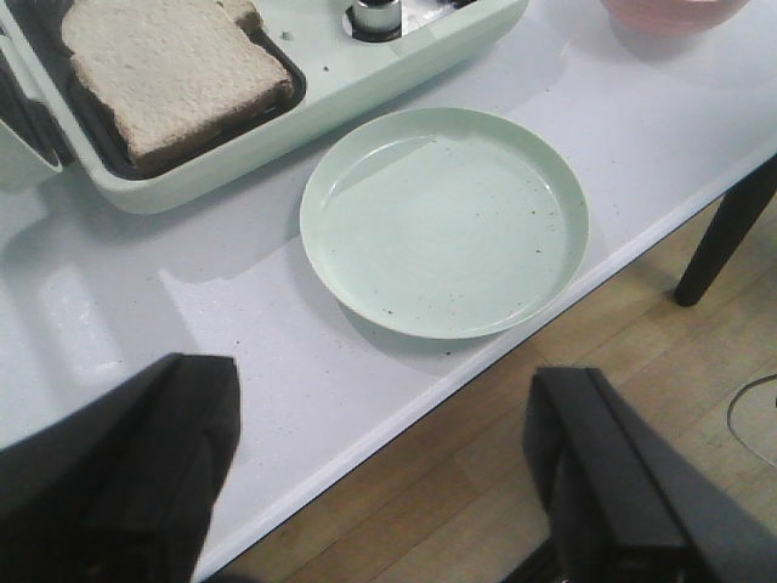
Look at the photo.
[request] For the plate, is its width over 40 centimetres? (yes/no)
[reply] No
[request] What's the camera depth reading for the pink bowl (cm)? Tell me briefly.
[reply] Depth: 45.1 centimetres.
